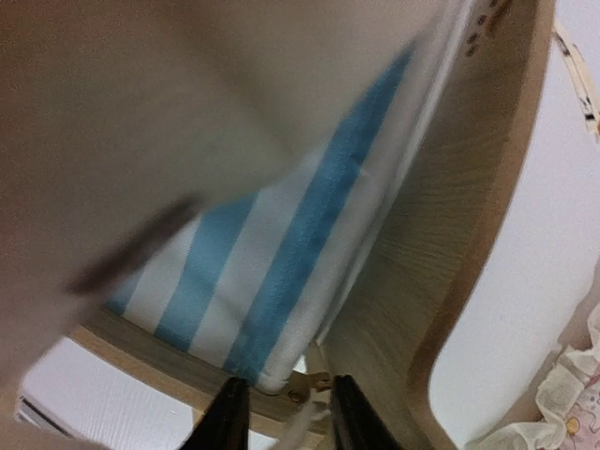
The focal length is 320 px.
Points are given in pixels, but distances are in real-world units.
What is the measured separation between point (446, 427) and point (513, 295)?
12.2 cm

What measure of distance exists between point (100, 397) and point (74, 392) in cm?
3.2

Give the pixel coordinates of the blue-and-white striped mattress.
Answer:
[282, 254]

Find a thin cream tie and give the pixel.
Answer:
(302, 427)

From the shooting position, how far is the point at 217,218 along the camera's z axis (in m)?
0.161

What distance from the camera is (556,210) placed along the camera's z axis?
20.3 cm

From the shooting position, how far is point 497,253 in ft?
0.675

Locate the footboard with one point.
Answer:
[450,235]

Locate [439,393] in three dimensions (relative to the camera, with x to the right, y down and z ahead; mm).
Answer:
(114, 131, 211)

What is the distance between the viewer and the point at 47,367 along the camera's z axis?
22.1 centimetres

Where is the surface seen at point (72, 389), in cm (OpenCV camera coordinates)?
(-20.2, 15.0, 22.0)

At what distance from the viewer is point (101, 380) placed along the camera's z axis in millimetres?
219

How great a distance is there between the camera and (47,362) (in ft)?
0.723

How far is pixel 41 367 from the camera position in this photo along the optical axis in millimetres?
221

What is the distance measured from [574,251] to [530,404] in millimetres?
141

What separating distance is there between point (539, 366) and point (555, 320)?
0.043m

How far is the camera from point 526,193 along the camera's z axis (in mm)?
204
